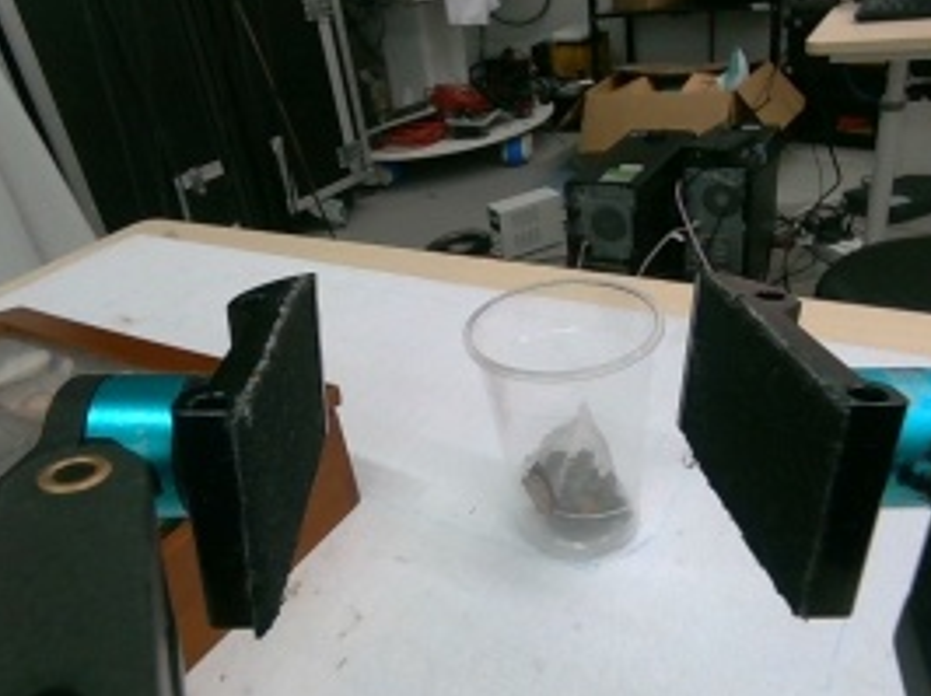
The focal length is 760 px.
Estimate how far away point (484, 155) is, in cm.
307.6
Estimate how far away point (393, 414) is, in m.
0.41
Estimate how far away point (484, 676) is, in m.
0.26
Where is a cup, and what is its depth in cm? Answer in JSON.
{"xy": [565, 334], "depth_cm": 29.5}
